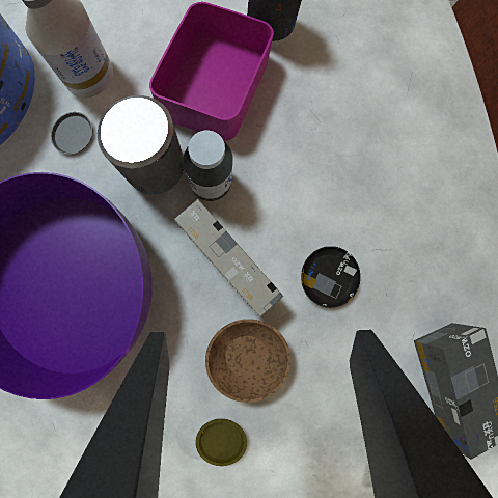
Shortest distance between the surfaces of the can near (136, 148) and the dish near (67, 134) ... 0.047m
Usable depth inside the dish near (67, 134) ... 0.006m
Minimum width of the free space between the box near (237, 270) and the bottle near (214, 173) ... 0.011m
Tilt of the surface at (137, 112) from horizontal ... 0 degrees
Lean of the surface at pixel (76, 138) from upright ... 90 degrees
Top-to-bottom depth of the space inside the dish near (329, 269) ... 0.008m
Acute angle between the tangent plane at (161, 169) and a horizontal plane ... 90 degrees
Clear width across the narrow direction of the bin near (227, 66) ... 0.091m
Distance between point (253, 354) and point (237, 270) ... 0.107m
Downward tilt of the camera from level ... 85 degrees
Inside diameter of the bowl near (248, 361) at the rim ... 0.078m
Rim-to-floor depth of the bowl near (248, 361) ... 0.031m
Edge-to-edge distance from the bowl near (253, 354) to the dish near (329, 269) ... 0.052m
